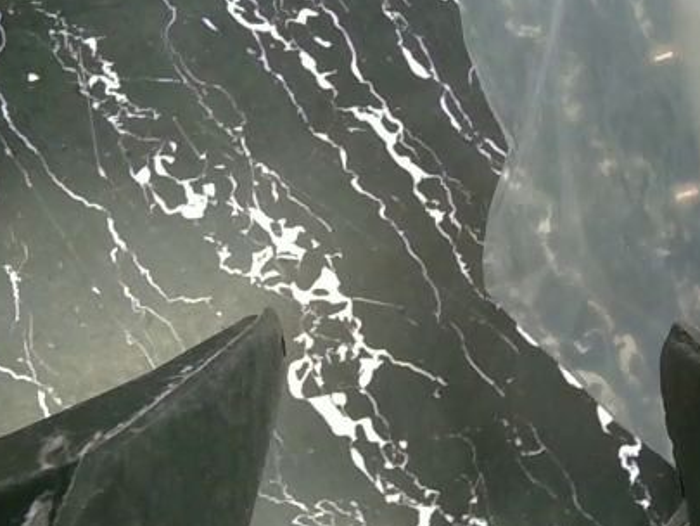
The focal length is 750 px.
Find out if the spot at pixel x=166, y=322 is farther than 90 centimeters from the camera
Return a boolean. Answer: False
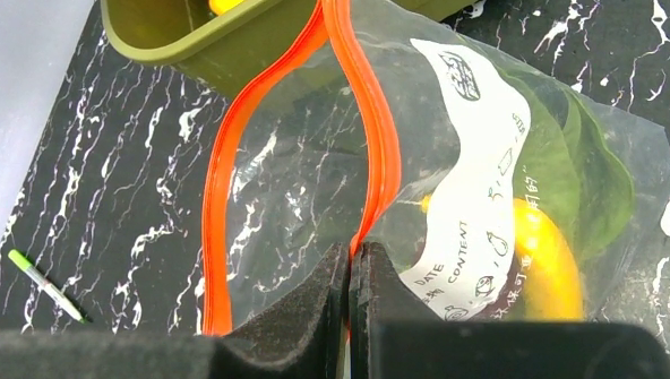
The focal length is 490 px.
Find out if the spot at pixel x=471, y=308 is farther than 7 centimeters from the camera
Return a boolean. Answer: True
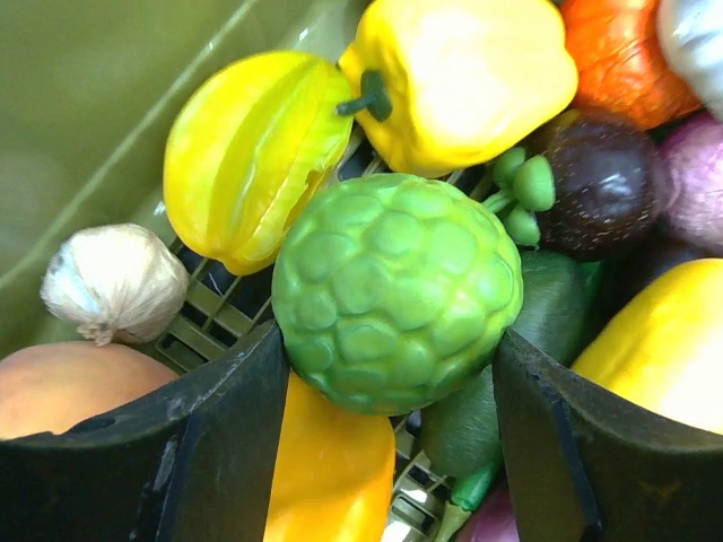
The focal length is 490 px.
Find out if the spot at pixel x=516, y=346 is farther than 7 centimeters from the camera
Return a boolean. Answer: True
